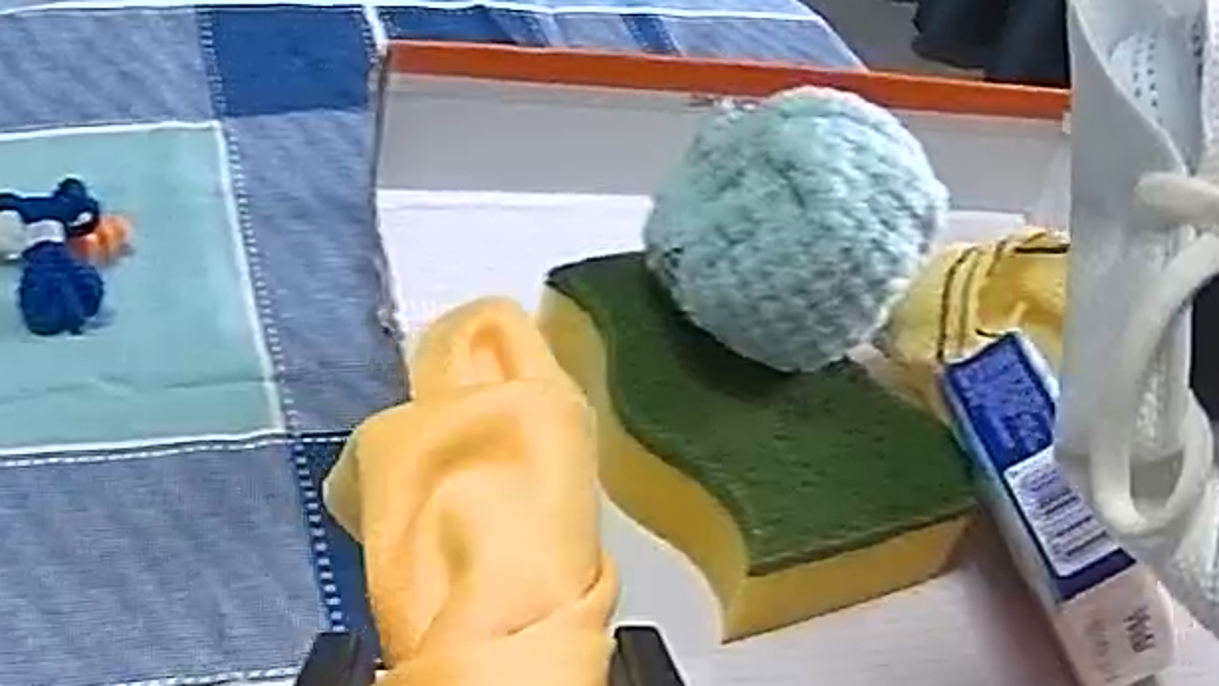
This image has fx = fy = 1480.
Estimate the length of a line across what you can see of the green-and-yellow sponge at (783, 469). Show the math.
True size ≈ 10.6 cm
Opposite edges: (606, 257), (886, 592)
Apparent size = √((886 − 606)² + (592 − 257)²) = 437 px
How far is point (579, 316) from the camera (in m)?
0.365
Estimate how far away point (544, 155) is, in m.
0.426
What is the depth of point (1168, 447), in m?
0.159
